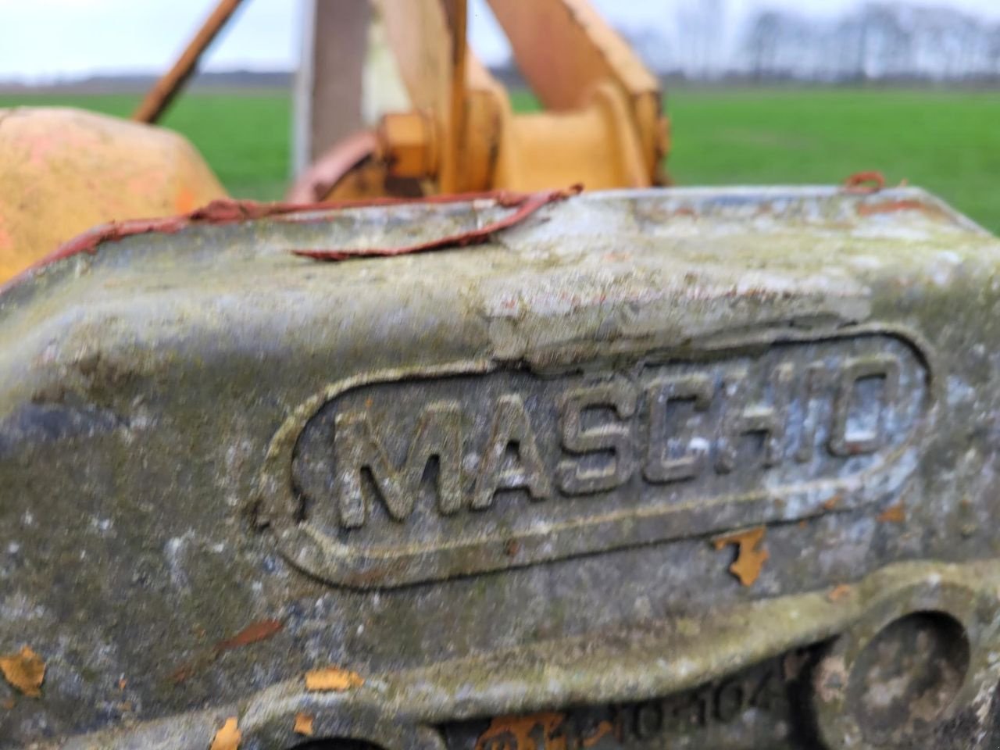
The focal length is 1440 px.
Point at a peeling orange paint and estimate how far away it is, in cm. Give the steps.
Position in the image: (746, 553)
Edge pixels: (741, 531), (752, 584)
Apparent size = sqrt((752 - 741)^2 + (584 - 531)^2) = 54 px
Physical size: about 1.1 cm
Depth = focal length * physical size / apparent size = 1440 * 1.1 / 54 = 29.3 cm
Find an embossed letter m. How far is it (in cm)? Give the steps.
Position in the image: (392, 477)
Edge pixels: (334, 481), (461, 445)
Apparent size = sqrt((461 - 334)^2 + (481 - 445)^2) = 132 px
Physical size: about 2.4 cm
Depth = focal length * physical size / apparent size = 1440 * 2.4 / 132 = 26.2 cm
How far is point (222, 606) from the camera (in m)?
0.261
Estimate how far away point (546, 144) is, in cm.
37.0
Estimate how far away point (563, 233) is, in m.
0.299
